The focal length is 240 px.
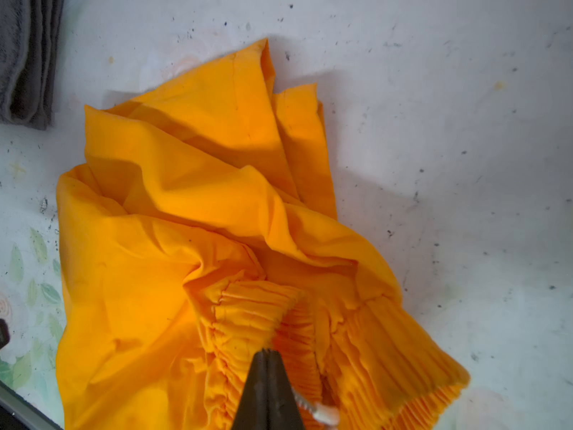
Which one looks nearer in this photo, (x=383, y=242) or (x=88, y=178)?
(x=383, y=242)

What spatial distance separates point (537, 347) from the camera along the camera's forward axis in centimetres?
14.6

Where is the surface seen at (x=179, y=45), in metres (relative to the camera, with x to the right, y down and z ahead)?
(-0.089, -0.130, 0.198)

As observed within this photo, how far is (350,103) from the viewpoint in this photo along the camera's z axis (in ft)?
0.548

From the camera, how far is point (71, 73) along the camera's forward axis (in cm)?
23.1

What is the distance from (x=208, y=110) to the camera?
16.3 cm

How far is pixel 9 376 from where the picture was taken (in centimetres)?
28.0

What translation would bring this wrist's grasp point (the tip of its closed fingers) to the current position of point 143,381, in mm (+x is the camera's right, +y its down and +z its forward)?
(-83, 44, 50)

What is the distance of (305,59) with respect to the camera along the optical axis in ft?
0.569

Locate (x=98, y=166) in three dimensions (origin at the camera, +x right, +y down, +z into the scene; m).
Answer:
(-0.153, -0.036, 0.184)

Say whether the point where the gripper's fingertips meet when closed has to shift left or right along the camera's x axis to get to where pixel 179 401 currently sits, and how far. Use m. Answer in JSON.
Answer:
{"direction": "left", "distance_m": 0.055}

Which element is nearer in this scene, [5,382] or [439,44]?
[439,44]

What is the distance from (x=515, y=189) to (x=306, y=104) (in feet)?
0.415

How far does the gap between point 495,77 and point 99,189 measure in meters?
0.274

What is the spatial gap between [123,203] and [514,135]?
9.88 inches

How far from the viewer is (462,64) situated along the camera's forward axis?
0.152 m

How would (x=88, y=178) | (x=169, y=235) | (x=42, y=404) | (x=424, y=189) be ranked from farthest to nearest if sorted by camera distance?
(x=42, y=404) → (x=88, y=178) → (x=424, y=189) → (x=169, y=235)

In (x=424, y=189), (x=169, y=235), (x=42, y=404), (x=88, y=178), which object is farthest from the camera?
(x=42, y=404)

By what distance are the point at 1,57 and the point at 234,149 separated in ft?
0.843

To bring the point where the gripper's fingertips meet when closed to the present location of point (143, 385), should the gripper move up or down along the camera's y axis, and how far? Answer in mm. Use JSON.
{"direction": "down", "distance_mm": 46}

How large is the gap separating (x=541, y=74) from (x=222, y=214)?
18.6 cm

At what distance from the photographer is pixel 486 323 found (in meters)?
0.152

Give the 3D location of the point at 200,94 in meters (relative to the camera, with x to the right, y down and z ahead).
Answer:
(-0.060, -0.077, 0.165)

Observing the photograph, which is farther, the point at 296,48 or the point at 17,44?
the point at 17,44

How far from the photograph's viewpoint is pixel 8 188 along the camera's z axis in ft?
0.862

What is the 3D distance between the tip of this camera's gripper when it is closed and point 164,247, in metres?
0.083

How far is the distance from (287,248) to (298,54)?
0.421 feet
